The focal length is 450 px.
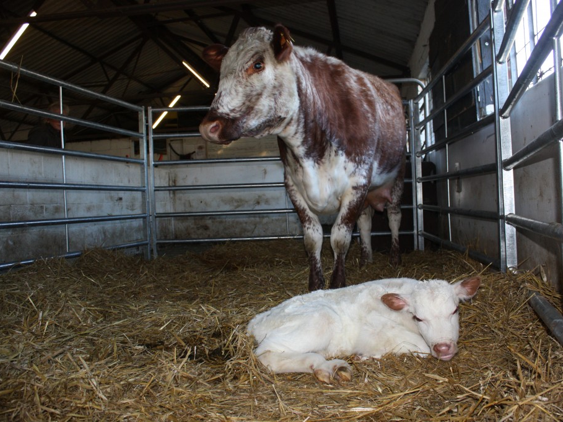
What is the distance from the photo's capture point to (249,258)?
5.39 m

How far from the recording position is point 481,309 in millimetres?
2613

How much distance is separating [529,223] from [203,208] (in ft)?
23.1

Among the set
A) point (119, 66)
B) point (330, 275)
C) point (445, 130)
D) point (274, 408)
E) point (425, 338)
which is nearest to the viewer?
point (274, 408)

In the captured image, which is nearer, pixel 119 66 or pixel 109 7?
pixel 109 7

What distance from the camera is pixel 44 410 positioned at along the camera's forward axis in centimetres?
185

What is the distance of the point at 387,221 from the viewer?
6172mm

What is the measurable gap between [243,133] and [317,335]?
1.69 meters

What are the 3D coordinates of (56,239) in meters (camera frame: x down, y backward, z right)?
(0.34, -5.46, -2.67)

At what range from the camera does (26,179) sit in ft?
16.9

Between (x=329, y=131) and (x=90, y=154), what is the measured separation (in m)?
3.02

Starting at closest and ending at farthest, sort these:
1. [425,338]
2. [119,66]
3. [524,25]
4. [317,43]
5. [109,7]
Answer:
[425,338] < [524,25] < [109,7] < [317,43] < [119,66]

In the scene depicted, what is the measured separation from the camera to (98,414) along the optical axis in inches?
71.4

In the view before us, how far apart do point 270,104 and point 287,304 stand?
5.26 ft

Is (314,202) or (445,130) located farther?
(445,130)

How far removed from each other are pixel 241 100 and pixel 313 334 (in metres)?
1.83

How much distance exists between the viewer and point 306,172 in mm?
3740

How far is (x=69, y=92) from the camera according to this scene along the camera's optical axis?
15306 mm

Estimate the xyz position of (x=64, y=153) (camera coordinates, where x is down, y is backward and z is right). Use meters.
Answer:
(-0.59, -4.76, -2.25)

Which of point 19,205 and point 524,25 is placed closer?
point 524,25

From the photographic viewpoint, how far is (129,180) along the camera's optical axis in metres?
7.21

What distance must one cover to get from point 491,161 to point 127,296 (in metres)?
3.29

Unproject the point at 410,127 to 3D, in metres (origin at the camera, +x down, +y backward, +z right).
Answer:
(-1.13, -6.01, 1.74)
